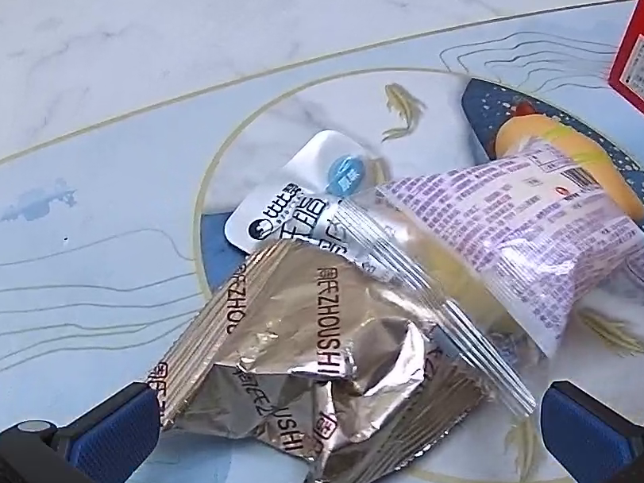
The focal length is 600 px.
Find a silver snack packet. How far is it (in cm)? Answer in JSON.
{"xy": [328, 363], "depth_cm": 15.8}
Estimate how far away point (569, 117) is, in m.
0.337
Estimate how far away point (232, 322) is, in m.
0.168
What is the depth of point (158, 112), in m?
0.289
